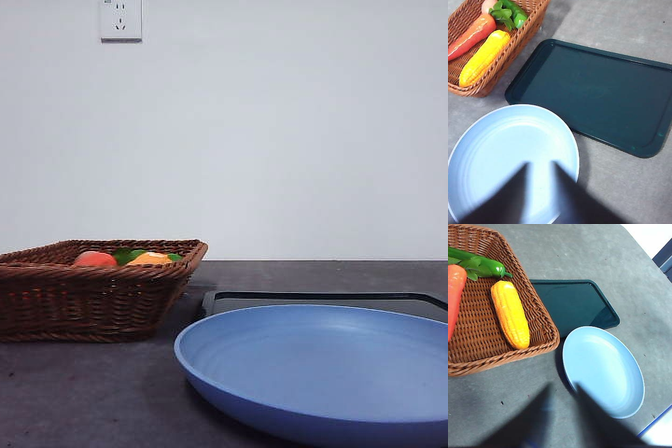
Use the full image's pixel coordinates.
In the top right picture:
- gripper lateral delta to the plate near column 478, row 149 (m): left by 0.101
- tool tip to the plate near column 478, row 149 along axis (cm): 23.7
